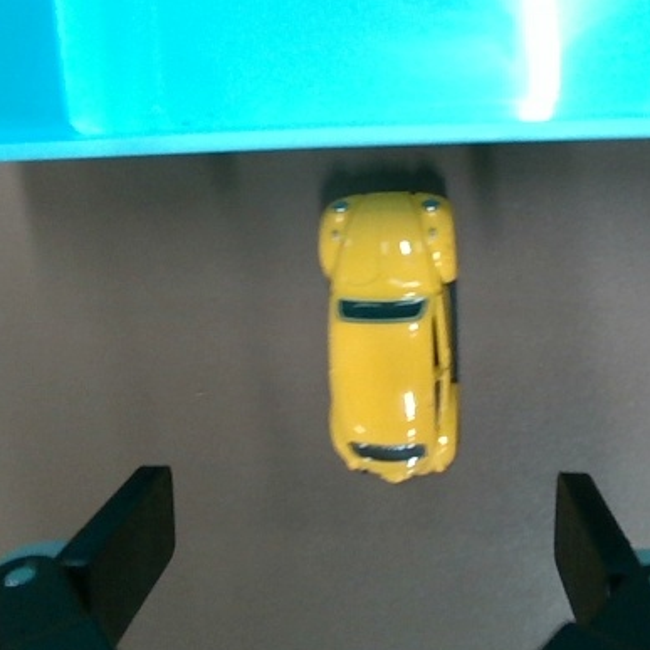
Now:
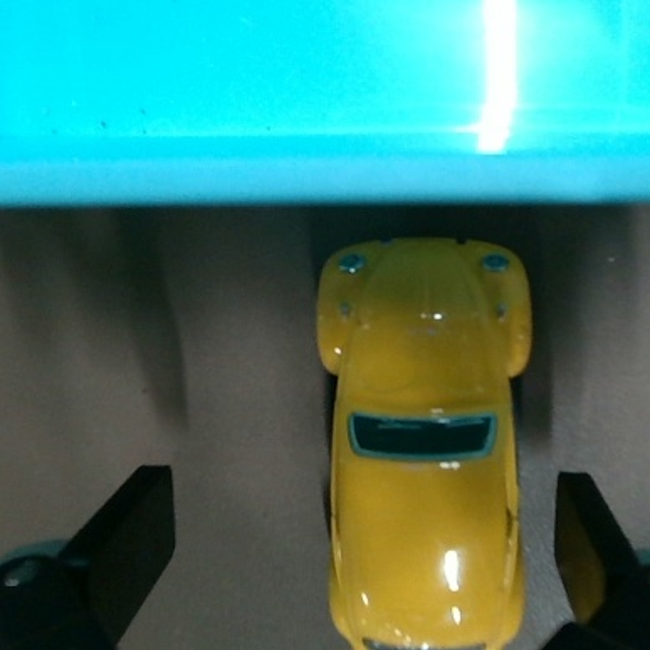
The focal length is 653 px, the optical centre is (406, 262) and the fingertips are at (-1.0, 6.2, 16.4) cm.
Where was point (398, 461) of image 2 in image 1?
[365, 326]
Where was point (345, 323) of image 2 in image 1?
[336, 244]
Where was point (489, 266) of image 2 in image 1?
[426, 207]
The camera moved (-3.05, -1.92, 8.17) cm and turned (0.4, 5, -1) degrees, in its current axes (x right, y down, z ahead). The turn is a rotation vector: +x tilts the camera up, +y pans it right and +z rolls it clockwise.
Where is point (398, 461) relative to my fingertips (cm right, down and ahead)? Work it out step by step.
Match in image 1: (365, 326)
Lens distortion: small
With the camera's turn undone = (365, 326) rotated by (-0.4, -5, 1) degrees = (306, 330)
Disparity in y = 330 - 461 = -131 px
Pixels from centre = 330 - 262 = 68 px
Depth = (focal length * move down - pixels from centre * move ahead) / disparity = (653 * (-1.92) - 68 * 8.17) / (-131) = (-1253.76 - 555.56) / (-131) = -1809.32 / (-131) = 13.8 cm
Right of the camera = (x - centre x) * depth / focal length = (398 - 406) * 13.8 / 653 = -0.2 cm
Down from the camera = (y - centre y) * depth / focal length = (461 - 262) * 13.8 / 653 = 4.2 cm
From the fingertips = (right, down, depth) - fingertips = (-0.2, 4.2, 13.8) - (-1.0, 6.2, 16.4) = (0.8, -2.0, -2.6) cm
Would the fingertips close on that exact spot? no
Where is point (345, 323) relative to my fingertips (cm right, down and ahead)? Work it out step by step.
Match in image 1: (336, 244)
Lens distortion: small
With the camera's turn undone = (336, 244) rotated by (-0.4, -5, 1) degrees = (278, 247)
Disparity in y = 247 - 323 = -76 px
Pixels from centre = 247 - 262 = -15 px
Depth = (focal length * move down - pixels from centre * move ahead) / disparity = (653 * (-1.92) - (-15) * 8.17) / (-76) = (-1253.76 - (-122.55)) / (-76) = -1131.21 / (-76) = 14.9 cm
Right of the camera = (x - centre x) * depth / focal length = (345 - 406) * 14.9 / 653 = -1.4 cm
Down from the camera = (y - centre y) * depth / focal length = (323 - 262) * 14.9 / 653 = 1.4 cm
From the fingertips = (right, down, depth) - fingertips = (-1.4, 1.4, 14.9) - (-1.0, 6.2, 16.4) = (-0.4, -4.8, -1.5) cm
Would the fingertips close on that exact spot? no
